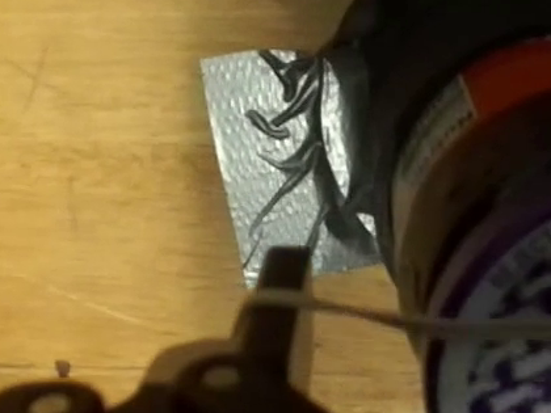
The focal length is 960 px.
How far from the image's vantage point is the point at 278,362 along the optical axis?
0.126m

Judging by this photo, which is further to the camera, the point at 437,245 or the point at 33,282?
the point at 33,282

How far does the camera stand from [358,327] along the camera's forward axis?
0.292 meters

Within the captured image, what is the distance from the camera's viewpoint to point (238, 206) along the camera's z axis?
278mm

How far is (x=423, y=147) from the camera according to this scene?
18.0cm

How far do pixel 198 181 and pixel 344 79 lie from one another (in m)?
0.052

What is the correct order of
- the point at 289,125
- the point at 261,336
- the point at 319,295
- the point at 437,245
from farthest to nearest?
1. the point at 319,295
2. the point at 289,125
3. the point at 437,245
4. the point at 261,336

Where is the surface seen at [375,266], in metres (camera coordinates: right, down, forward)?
(0.030, 0.018, 0.282)

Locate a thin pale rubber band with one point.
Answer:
(360, 310)

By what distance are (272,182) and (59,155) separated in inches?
2.34

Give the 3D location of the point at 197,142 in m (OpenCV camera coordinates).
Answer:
(-0.021, -0.018, 0.272)

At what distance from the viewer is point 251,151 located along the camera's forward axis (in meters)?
0.270

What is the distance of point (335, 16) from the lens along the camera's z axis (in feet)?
0.828

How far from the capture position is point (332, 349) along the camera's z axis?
29.6cm

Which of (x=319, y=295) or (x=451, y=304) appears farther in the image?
(x=319, y=295)

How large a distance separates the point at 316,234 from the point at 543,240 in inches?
5.73

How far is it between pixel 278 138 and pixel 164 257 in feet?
0.168

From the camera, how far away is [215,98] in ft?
0.870
